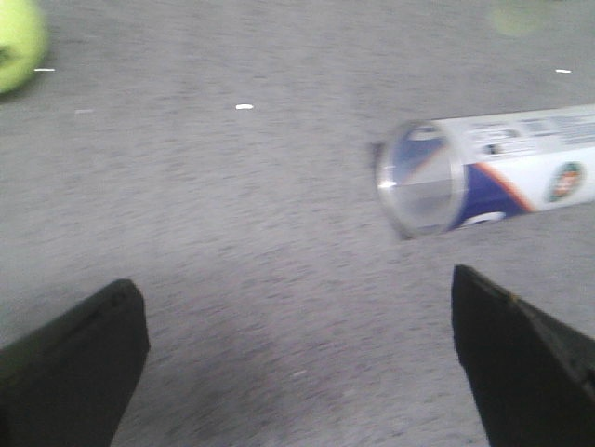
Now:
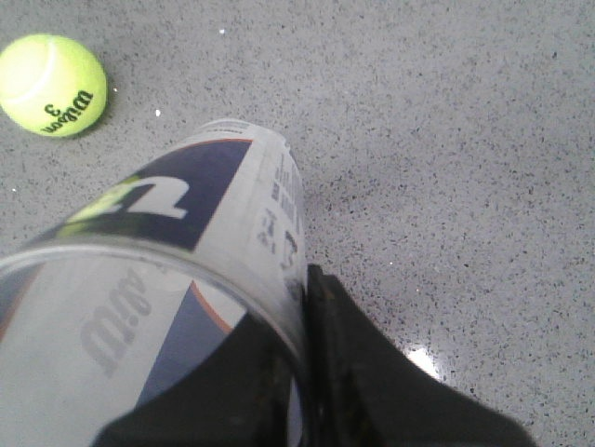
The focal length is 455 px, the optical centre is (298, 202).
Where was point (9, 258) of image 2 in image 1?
moved
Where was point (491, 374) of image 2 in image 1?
out of view
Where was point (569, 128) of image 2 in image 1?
[507, 271]
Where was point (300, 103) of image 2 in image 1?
[250, 159]
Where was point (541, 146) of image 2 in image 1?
hidden
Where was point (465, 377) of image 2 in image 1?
out of view
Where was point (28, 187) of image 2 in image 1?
out of view
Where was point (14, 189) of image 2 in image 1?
out of view
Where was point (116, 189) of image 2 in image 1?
moved
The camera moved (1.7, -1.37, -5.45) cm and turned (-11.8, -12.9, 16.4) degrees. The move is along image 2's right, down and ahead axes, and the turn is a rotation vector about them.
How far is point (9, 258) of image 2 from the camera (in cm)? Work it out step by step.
Match in image 1: it moved, so can't triangulate
Depth ~ 8.5 cm
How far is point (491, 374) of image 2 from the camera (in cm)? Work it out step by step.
Match in image 1: out of view, so can't triangulate
Depth ~ 29.2 cm
